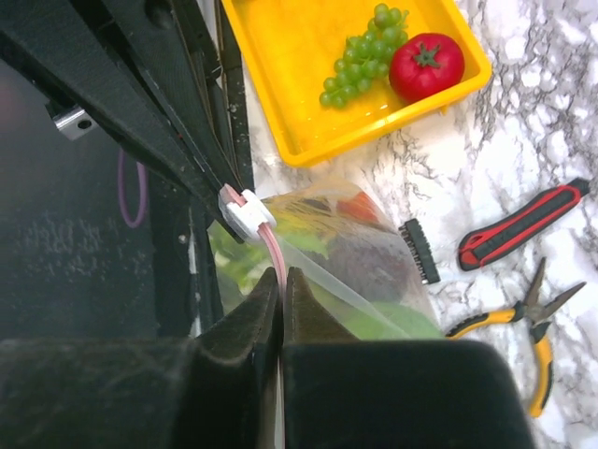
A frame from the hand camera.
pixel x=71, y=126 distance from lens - 16 cm
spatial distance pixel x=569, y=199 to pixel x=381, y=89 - 25 cm
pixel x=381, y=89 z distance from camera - 47 cm
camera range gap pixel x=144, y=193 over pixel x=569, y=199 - 13 cm
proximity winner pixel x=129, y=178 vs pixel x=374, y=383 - pixel x=374, y=383
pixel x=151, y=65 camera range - 11 cm
